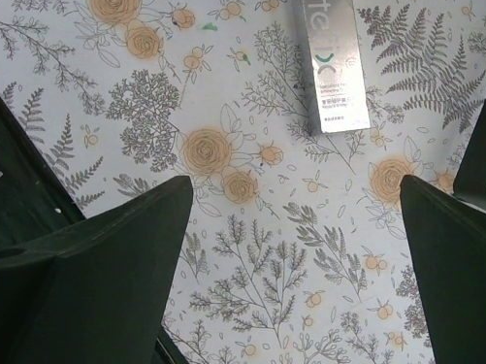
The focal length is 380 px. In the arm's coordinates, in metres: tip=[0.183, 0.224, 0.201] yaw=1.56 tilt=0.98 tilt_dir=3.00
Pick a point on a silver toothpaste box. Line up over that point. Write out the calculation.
Silver toothpaste box: pixel (327, 44)
Where the gripper would land: (255, 177)
Error right in the image ≈ 0.054 m
Error up in the image ≈ 0.110 m
Image right, in the arm's axes = (cos(yaw), sin(yaw)) = (cos(1.56), sin(1.56)) = (0.011, 1.000)
Image up, in the arm's axes = (-sin(yaw), cos(yaw)) = (-1.000, 0.011)
Move = error right * image right + error up * image up = 0.054 * (0.011, 1.000) + 0.110 * (-1.000, 0.011) = (-0.109, 0.055) m
Target = tip + move = (0.183, 0.224) + (-0.109, 0.055) = (0.074, 0.279) m
Length of the move = sqrt((-0.109)^2 + 0.055^2) = 0.122 m
Lined up before moving (within 0.02 m)? 0.122 >= 0.02, so no
